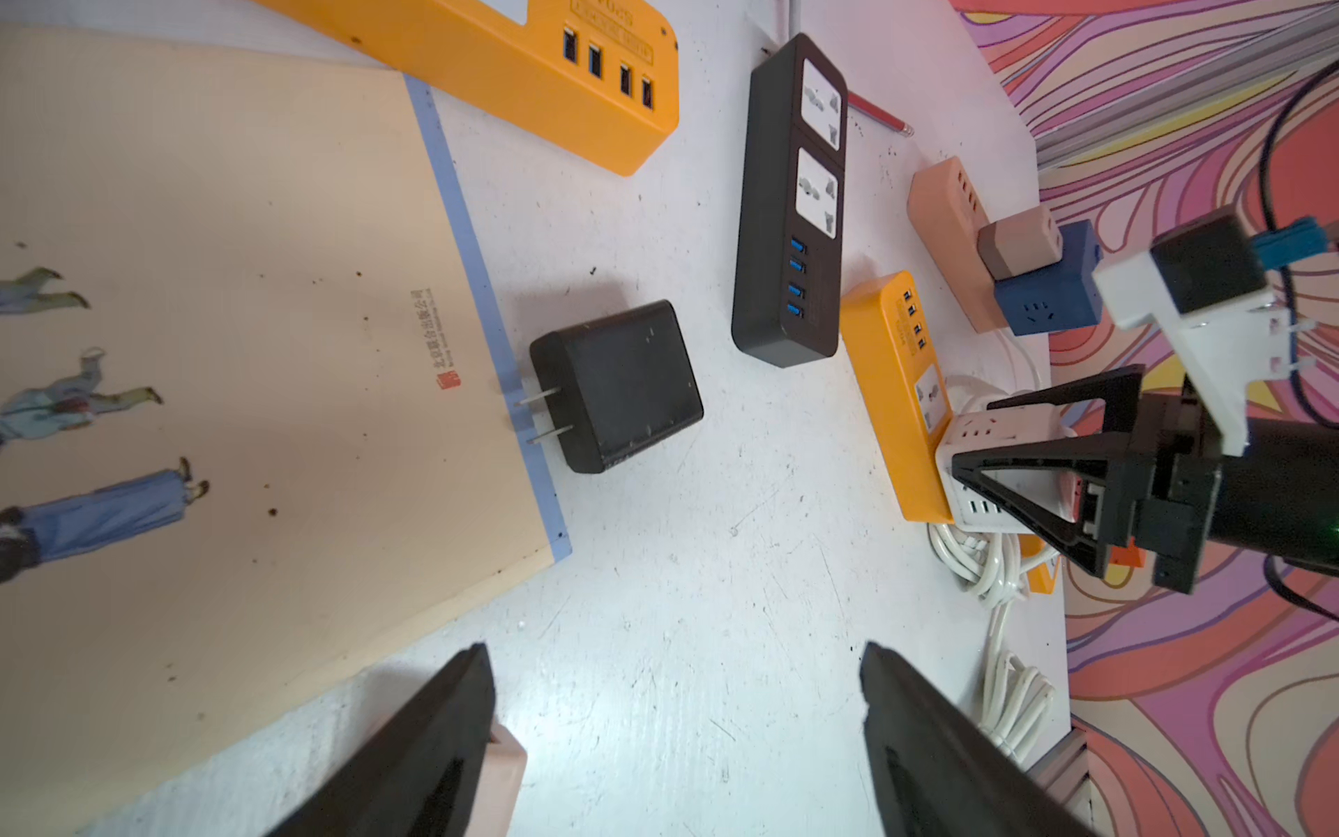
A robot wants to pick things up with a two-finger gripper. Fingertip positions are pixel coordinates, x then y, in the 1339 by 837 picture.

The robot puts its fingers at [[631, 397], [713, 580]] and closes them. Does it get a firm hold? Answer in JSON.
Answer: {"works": false, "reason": "finger_hits_object"}

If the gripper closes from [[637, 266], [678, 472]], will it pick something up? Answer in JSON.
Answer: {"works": true}

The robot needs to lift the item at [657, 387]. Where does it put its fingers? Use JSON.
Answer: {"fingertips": [[567, 297], [626, 481]]}

